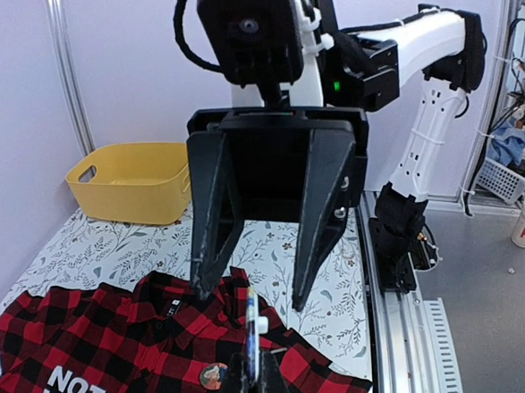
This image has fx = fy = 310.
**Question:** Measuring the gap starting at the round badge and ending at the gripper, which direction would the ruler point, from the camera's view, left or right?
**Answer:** Right

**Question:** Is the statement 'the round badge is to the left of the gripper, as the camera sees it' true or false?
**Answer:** True

